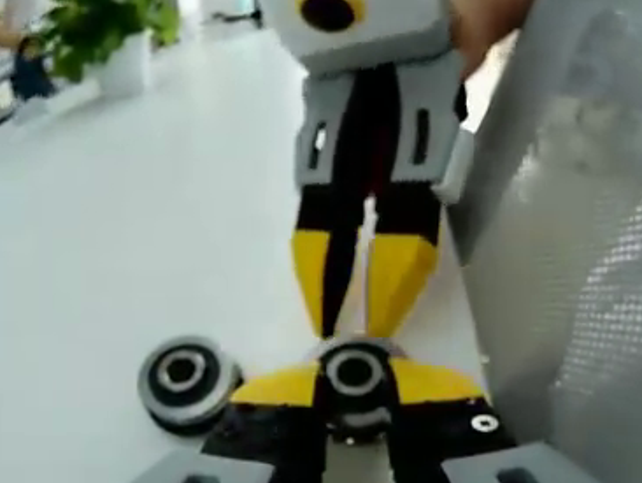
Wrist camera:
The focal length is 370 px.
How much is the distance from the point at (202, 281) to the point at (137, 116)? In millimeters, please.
About 452mm.

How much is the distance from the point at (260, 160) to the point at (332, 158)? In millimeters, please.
About 174mm.

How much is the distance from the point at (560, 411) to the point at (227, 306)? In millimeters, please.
About 169mm.

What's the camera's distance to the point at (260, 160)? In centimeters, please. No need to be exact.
About 33cm.

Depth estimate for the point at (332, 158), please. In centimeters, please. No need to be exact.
About 17cm.

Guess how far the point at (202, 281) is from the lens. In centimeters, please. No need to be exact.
About 21cm.

